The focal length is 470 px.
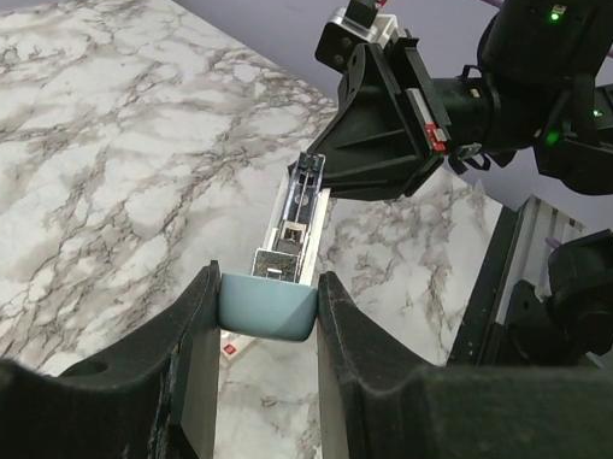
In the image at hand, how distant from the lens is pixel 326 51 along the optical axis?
37.8 centimetres

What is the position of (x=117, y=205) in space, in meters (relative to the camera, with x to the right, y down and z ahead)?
(-0.189, -0.024, 0.463)

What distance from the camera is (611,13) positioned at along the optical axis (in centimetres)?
28.5

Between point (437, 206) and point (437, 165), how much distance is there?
0.37 meters

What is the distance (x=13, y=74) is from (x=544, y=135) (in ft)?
1.85

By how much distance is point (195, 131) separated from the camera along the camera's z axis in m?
0.58

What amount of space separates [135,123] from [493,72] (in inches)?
15.89

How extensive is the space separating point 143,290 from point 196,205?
0.12 meters

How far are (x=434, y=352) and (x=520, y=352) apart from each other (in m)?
0.10

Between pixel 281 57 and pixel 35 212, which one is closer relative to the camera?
pixel 35 212

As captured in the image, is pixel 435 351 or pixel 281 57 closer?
pixel 435 351

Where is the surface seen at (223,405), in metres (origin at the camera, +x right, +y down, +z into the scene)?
(-0.013, 0.028, 0.076)

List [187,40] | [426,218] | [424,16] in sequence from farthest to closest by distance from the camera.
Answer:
[187,40] > [424,16] > [426,218]

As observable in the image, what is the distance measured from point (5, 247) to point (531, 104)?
0.43 metres

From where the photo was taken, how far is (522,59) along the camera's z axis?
0.31 metres

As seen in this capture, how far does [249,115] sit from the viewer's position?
2.123ft

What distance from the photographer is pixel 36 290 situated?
0.38 m

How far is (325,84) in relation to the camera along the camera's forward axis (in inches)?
31.77

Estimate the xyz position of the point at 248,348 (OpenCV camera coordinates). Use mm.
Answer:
(-14, 28, 110)

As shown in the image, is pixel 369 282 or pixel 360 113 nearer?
pixel 360 113

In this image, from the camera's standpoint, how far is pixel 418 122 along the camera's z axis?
291mm

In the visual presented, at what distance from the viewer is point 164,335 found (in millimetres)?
90

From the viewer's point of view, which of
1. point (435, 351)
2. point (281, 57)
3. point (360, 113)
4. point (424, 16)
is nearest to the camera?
point (360, 113)
